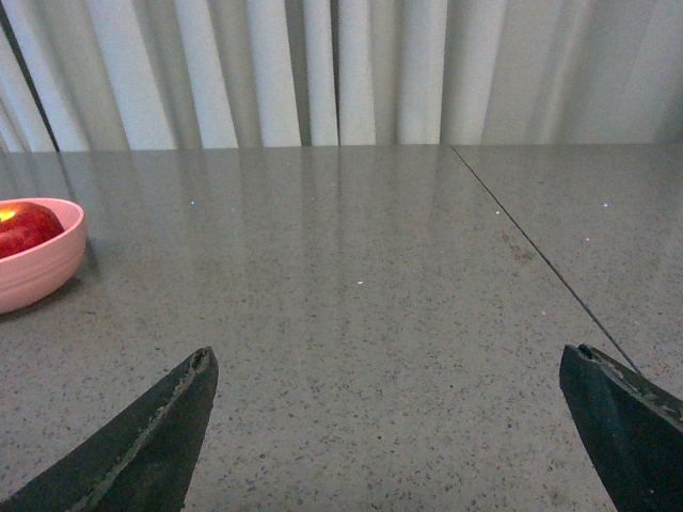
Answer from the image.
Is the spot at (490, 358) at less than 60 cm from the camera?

yep

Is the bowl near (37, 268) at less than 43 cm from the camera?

yep

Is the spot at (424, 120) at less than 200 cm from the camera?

yep

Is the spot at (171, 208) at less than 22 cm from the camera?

nope

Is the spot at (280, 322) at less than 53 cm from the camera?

yep

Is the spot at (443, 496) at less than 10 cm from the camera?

nope

